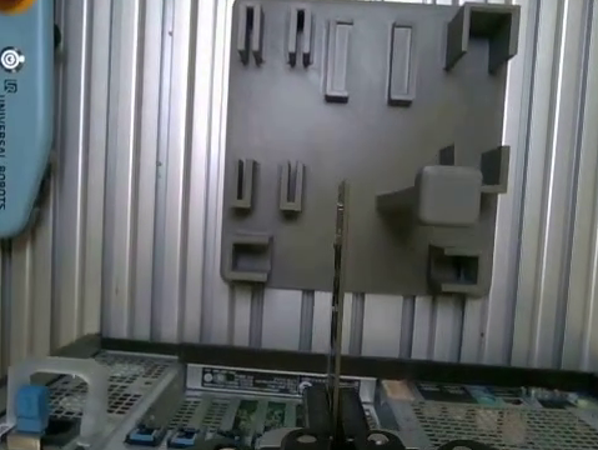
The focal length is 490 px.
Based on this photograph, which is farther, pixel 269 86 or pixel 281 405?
pixel 269 86

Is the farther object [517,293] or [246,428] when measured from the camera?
[517,293]

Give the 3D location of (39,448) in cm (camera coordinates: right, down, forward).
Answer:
(-12.0, 10.3, 21.7)

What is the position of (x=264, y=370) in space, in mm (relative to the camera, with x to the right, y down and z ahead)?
(-26, 110, 365)

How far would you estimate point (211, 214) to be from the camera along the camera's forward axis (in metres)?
0.381

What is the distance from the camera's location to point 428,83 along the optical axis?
0.372 m

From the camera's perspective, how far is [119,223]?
0.379m

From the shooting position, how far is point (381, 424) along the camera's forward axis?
31.3 centimetres

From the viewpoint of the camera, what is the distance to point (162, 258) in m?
0.381

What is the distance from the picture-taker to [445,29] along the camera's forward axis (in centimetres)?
37.2

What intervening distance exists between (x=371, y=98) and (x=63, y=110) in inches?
9.30

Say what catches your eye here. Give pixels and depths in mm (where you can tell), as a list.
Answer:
- strip (337,271)
- fixture plate (368,133): 372 mm

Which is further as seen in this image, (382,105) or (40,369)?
(382,105)

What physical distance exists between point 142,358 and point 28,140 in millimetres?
177

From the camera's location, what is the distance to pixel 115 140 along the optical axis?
1.254ft

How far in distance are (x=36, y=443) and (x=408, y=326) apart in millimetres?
265

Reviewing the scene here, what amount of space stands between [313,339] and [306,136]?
0.156 m

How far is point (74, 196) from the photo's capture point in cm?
37.9
